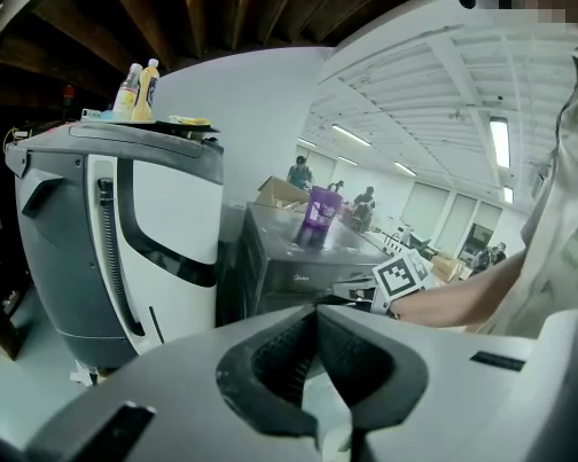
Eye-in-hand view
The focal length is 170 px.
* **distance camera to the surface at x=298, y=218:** 863 mm
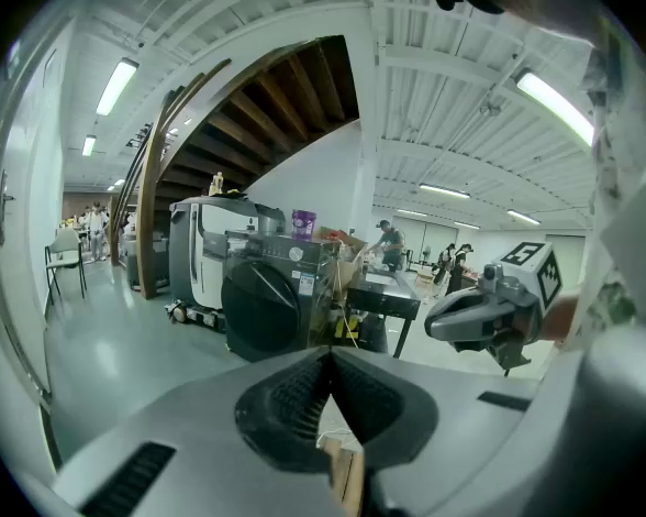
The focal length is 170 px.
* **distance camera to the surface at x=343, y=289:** 1243 mm
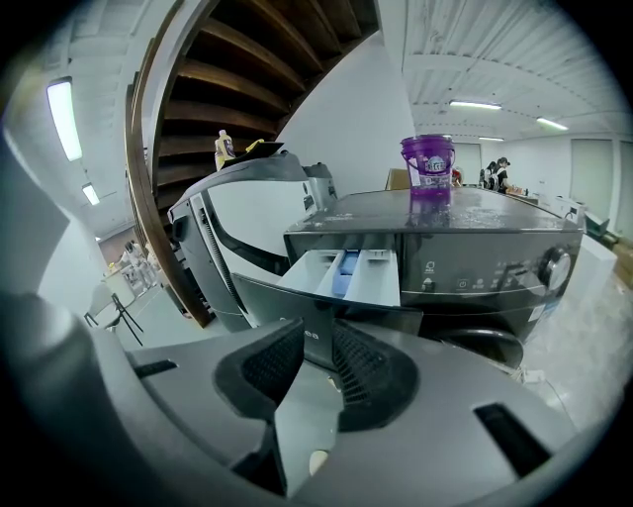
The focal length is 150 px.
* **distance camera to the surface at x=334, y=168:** 1409 mm
